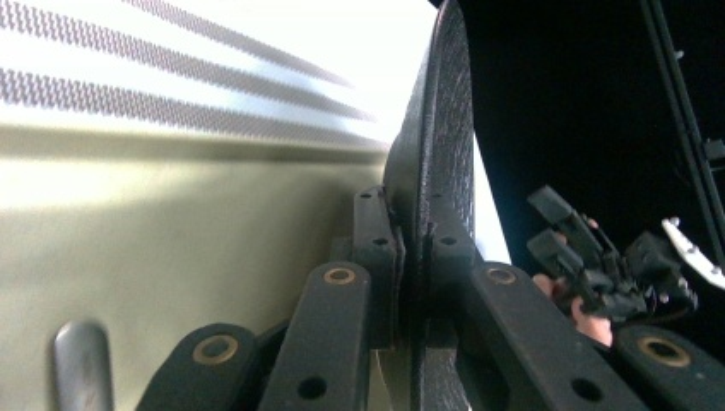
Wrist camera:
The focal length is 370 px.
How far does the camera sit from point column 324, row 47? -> about 25.3 cm
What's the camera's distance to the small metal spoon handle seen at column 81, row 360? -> about 10.0 cm
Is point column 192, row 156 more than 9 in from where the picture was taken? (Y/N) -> N
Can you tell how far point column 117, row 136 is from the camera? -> about 11.3 cm
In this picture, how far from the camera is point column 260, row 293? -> about 15.6 cm
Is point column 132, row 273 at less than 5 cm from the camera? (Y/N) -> N
